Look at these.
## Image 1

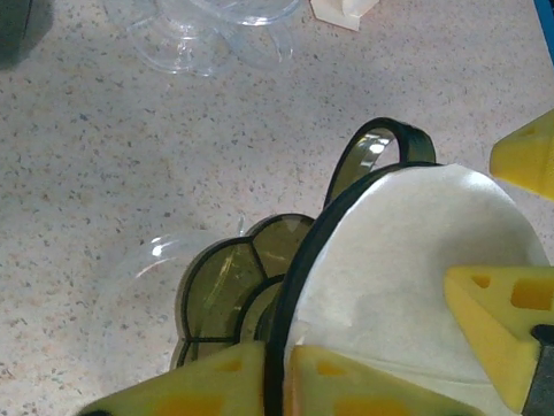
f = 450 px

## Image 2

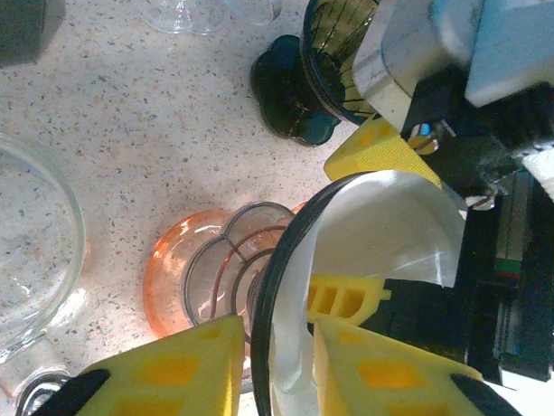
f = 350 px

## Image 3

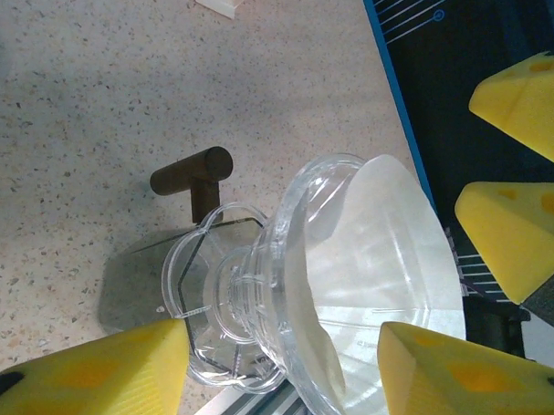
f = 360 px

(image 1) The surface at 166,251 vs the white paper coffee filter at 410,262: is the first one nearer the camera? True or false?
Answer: false
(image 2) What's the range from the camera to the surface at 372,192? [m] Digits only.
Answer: 0.122
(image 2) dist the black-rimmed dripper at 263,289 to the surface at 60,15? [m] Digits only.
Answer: 0.230
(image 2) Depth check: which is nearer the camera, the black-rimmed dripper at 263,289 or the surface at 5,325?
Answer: black-rimmed dripper at 263,289
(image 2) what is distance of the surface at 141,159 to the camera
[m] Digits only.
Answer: 0.237
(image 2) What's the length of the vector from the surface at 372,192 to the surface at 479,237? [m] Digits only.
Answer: 0.035
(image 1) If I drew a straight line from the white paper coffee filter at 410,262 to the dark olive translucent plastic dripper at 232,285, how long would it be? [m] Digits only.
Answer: 0.067
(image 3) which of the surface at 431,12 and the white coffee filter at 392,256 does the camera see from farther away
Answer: surface at 431,12
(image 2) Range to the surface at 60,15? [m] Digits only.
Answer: 0.216
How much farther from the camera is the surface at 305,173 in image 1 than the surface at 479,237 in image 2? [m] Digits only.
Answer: 0.230
